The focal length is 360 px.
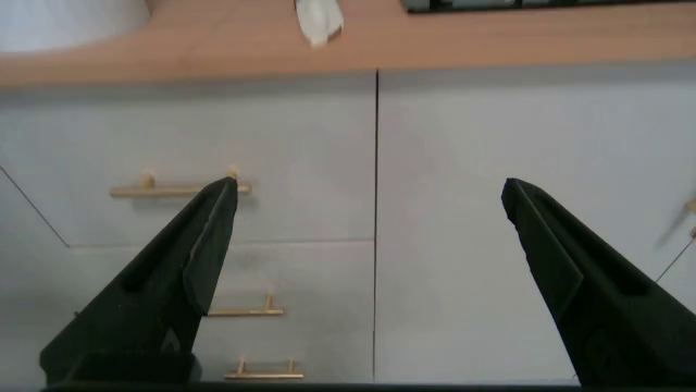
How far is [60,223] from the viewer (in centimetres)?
39.2

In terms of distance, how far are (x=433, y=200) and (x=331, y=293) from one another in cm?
21.0

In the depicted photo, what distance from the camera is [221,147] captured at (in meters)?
0.32

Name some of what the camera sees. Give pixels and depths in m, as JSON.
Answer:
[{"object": "drawer fronts", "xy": [218, 131], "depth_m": 0.311}]

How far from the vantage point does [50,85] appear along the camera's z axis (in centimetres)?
26.5

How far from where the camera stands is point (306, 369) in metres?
0.68

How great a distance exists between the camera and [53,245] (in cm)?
42.0

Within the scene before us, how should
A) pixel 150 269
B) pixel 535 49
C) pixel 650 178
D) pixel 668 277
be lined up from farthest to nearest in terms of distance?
pixel 668 277 → pixel 650 178 → pixel 535 49 → pixel 150 269

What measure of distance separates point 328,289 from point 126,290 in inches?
16.62

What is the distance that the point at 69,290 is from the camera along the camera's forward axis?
19.23 inches

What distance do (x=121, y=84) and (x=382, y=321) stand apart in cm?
46.2

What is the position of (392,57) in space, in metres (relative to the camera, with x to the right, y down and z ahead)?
(0.034, -0.104, 0.260)

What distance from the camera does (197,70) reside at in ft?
0.86

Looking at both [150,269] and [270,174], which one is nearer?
[150,269]

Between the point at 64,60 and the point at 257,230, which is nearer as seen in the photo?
the point at 64,60

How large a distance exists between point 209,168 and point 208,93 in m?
0.08

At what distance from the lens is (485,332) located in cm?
60.3

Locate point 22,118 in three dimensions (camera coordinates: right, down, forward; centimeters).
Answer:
(-27.6, -6.8, 29.7)
